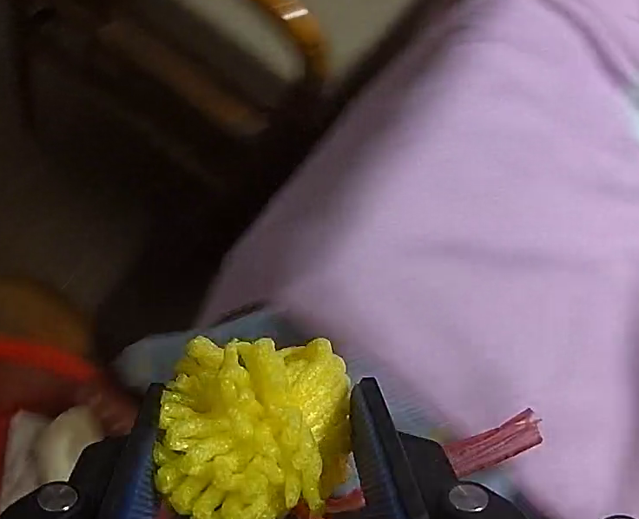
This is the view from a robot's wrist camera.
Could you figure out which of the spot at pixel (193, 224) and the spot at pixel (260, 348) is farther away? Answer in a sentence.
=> It would be the spot at pixel (193, 224).
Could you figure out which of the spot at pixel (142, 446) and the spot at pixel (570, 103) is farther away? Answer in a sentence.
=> It would be the spot at pixel (570, 103).
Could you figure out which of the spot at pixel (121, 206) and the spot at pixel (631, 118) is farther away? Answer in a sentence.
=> It would be the spot at pixel (121, 206).
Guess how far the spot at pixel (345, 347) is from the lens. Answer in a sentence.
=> It's 18.0 cm away.
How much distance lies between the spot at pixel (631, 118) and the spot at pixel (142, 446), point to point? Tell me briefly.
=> Somewhere around 40.8 cm.
